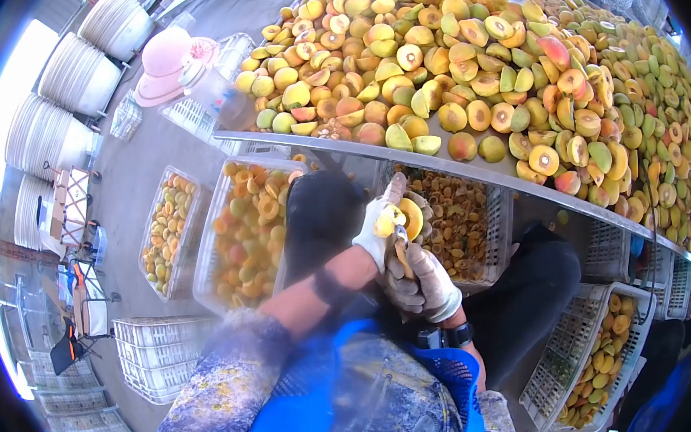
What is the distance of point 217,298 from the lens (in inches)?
27.60

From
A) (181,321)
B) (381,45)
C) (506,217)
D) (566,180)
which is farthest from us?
(181,321)

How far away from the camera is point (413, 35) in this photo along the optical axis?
41.4cm

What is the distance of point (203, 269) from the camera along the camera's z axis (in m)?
0.728

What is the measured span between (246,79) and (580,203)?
2.553 ft

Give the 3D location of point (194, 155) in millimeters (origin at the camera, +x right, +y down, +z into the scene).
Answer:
(-904, -356, 1241)

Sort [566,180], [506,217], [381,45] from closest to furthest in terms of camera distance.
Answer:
[566,180] < [381,45] < [506,217]

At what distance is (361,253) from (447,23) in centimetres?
48.6

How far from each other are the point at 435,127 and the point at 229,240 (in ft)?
2.245

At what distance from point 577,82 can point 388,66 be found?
0.382 m

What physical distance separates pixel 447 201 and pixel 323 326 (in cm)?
54.1

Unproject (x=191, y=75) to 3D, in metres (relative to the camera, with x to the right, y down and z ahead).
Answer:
(-0.329, -0.295, 0.381)

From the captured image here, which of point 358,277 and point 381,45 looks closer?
point 358,277

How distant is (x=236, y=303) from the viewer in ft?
2.197

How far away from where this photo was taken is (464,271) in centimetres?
62.5

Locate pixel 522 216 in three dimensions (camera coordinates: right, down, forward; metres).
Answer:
(0.635, 0.001, 0.721)

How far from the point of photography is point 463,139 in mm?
411

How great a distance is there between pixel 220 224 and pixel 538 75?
3.103ft

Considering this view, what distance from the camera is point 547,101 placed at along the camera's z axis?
0.975 feet

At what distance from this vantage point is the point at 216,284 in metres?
0.727

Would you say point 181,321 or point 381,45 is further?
point 181,321

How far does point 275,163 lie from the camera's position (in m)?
0.700

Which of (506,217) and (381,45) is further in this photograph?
(506,217)
